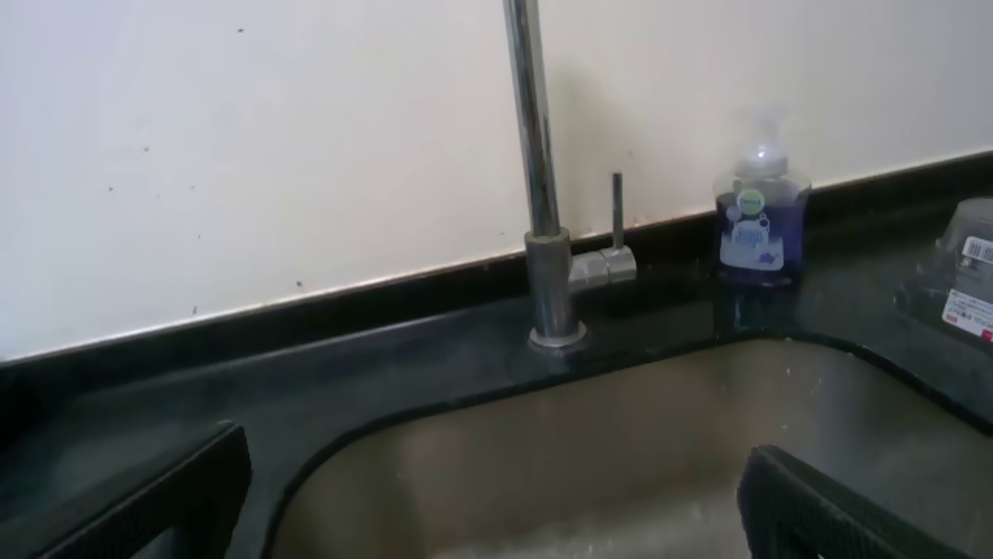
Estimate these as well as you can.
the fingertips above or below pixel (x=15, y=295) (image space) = below
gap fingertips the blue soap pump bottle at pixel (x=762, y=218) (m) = 0.348
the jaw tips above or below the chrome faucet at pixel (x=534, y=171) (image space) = below
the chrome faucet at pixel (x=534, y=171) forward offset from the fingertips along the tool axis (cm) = 25.1
